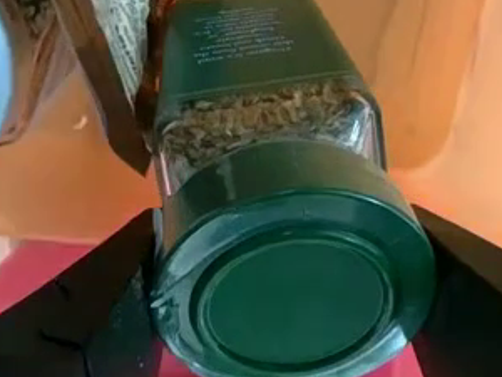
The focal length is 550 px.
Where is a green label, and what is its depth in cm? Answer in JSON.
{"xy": [251, 41], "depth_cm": 12.0}
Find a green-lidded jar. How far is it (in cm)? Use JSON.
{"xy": [297, 278], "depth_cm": 8.2}
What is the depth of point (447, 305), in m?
0.08
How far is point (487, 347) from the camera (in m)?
0.07
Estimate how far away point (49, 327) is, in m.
0.06
